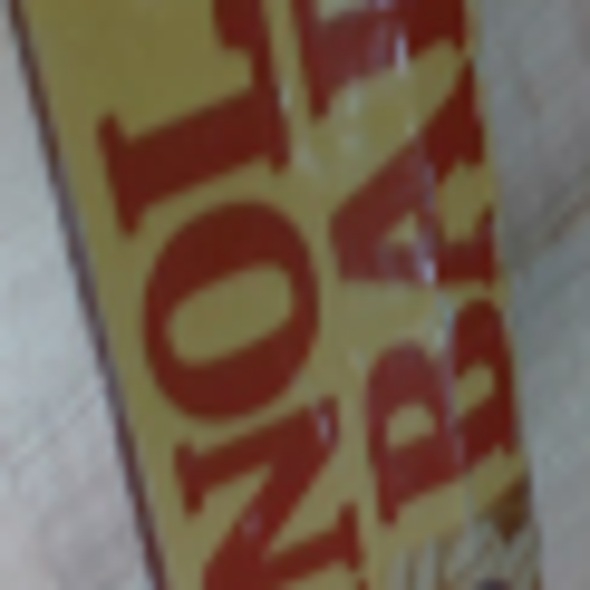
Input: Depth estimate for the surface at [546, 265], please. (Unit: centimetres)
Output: Around 23.9 cm
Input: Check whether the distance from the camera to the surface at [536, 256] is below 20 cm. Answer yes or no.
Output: No
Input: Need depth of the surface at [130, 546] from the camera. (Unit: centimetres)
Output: Around 23.7 cm
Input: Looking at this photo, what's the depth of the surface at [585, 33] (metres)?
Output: Around 0.223 m
